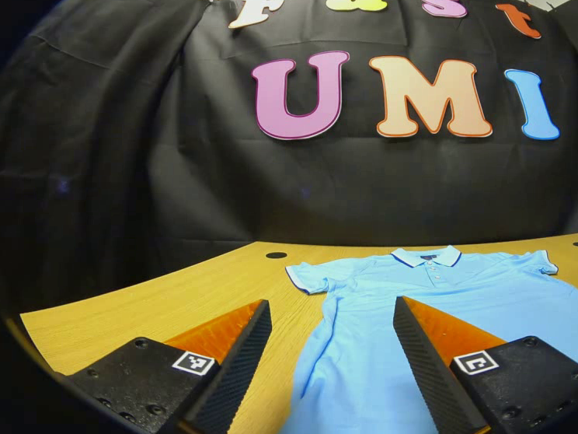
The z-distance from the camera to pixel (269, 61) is 65.4 centimetres.
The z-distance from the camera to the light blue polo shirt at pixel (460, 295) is 27.1 centimetres.
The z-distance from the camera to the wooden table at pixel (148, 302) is 33.7 centimetres.
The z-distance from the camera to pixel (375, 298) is 32.1 centimetres.
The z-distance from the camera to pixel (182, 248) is 81.1 centimetres.
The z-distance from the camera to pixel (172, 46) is 66.4 centimetres.
